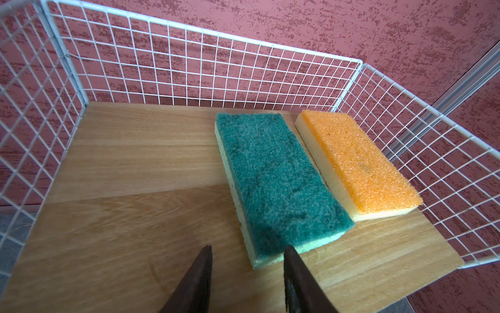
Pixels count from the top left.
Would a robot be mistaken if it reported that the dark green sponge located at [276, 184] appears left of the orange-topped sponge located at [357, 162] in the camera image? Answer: No
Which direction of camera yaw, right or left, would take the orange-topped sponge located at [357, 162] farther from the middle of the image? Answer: Left
